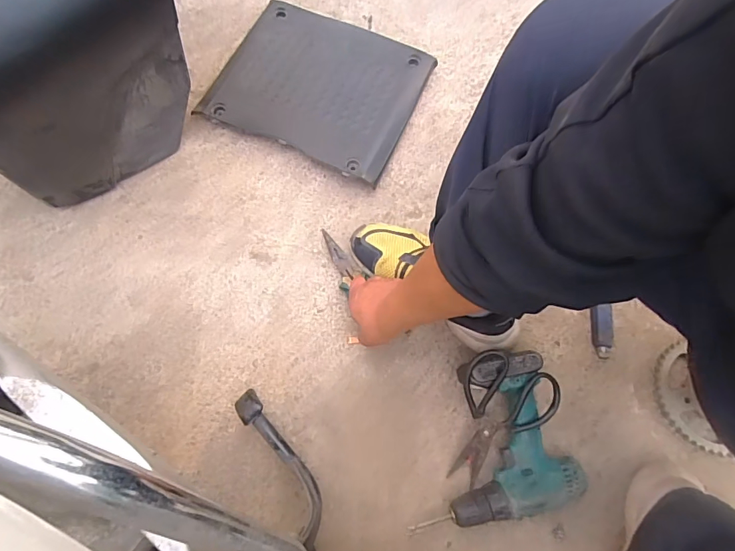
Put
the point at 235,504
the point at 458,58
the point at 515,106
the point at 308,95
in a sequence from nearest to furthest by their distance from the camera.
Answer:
the point at 515,106 < the point at 235,504 < the point at 308,95 < the point at 458,58

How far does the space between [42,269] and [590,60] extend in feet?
2.625

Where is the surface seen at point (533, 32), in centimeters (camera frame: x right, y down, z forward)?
(12.4, -18.2, 32.5)

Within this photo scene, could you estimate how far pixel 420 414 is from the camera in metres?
0.627

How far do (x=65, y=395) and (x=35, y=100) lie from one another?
41.2 cm

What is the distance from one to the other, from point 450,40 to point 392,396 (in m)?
0.686

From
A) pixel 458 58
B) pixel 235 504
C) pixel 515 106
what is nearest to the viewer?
pixel 515 106

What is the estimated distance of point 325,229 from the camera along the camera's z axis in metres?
0.715

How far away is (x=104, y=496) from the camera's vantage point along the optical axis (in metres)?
0.199

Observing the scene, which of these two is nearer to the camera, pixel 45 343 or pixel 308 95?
pixel 45 343

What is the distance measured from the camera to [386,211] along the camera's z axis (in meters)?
0.732

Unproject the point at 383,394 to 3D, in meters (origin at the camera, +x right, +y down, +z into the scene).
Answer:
(0.022, 0.170, 0.635)

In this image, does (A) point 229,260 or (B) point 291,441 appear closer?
(B) point 291,441

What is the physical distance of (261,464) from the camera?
1.977 ft

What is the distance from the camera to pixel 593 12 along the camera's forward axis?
30.9 centimetres

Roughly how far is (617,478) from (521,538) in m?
0.162

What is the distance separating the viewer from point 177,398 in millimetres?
623

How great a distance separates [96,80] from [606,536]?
2.996 ft

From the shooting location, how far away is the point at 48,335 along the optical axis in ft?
2.135

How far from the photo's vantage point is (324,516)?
0.577 meters

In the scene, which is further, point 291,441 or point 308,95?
point 308,95

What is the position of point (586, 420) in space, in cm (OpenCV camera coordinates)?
(31.0, 20.6, 64.3)

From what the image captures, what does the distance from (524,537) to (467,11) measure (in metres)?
0.924
